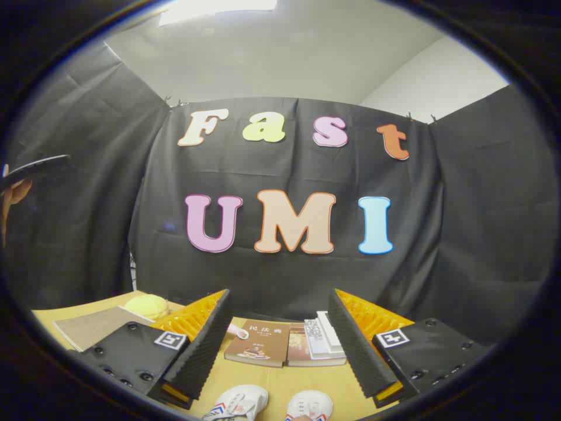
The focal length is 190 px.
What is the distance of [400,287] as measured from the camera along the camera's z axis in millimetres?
749

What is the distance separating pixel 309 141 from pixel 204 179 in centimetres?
61.7

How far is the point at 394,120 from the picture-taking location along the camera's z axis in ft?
3.224

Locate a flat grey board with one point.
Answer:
(93, 327)

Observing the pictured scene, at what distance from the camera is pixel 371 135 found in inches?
37.83

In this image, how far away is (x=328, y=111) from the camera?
1037 mm

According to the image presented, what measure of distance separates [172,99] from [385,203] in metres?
2.046

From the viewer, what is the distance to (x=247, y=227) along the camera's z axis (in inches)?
35.38

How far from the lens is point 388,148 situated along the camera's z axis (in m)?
0.930

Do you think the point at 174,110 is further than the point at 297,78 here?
No

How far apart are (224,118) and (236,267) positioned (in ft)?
3.345

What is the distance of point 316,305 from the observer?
0.788 metres

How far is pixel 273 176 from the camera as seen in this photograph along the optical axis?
0.952 meters

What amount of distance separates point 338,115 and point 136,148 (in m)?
1.276

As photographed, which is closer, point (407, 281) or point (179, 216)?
point (407, 281)

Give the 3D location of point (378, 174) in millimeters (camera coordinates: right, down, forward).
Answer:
(516, -223, 909)

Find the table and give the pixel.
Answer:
[280,383]

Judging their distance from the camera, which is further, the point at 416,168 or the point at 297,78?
the point at 297,78

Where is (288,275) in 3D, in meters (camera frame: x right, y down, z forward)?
(0.038, 0.343, 0.835)
